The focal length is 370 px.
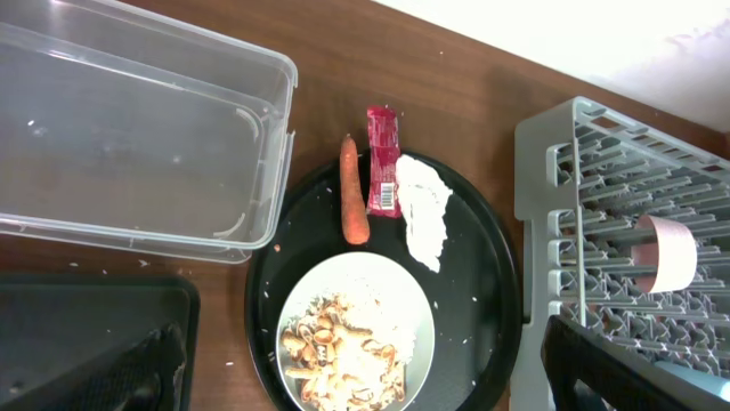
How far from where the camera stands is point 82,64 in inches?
14.72

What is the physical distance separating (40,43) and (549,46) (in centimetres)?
68.9

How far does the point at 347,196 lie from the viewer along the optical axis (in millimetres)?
427

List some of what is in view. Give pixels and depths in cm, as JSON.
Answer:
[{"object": "wrapper", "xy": [382, 161], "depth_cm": 44.8}, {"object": "tissue", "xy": [424, 211], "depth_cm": 47.7}, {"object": "bowl", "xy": [356, 336], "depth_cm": 40.5}, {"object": "carrot", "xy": [355, 206], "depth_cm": 42.6}]

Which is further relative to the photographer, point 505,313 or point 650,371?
point 505,313

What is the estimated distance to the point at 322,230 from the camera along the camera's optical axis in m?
0.436

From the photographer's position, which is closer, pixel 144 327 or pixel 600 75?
pixel 144 327

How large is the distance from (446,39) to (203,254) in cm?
47.8

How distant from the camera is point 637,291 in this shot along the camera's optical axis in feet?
1.950

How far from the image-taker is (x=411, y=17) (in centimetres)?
56.6

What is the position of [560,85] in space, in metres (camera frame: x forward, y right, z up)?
(0.674, 0.357, 0.223)

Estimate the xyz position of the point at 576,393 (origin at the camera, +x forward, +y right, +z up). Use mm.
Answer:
(83, 48, -42)

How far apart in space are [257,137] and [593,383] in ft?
1.345

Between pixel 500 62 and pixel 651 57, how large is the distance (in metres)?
0.270

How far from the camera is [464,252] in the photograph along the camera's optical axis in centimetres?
50.7

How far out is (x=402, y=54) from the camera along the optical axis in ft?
1.785

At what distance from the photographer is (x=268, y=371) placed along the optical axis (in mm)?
372

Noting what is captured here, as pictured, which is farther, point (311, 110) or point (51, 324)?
point (311, 110)
